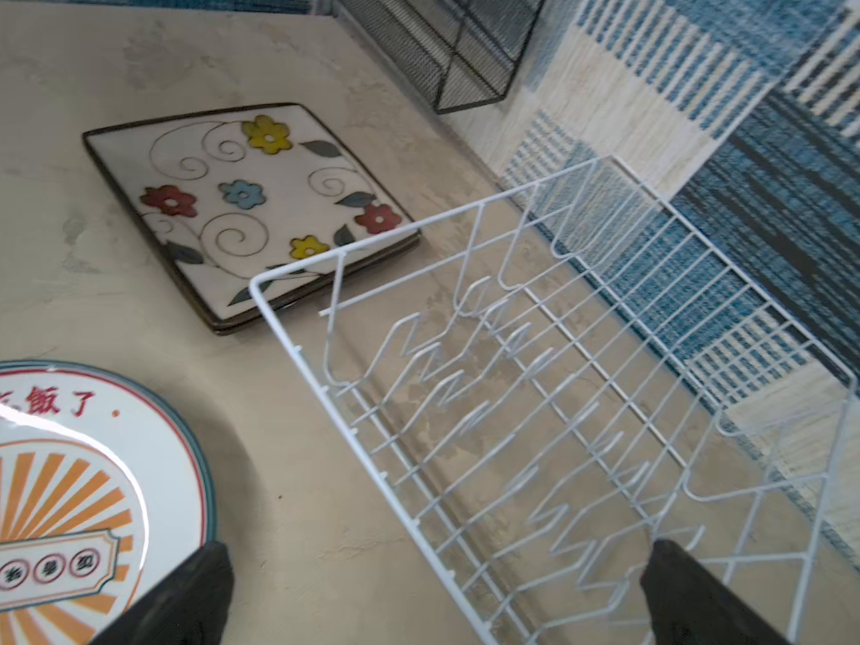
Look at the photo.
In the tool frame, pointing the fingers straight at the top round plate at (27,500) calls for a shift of 23.4 cm to the left and 9.9 cm down.
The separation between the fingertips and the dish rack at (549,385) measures 36.1 cm.
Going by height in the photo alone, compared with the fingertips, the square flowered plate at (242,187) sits higher.
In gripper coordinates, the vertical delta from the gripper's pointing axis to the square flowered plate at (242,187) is 2.2 cm up.
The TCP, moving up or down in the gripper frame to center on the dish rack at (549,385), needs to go 15.5 cm down.
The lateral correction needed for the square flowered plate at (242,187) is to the left.
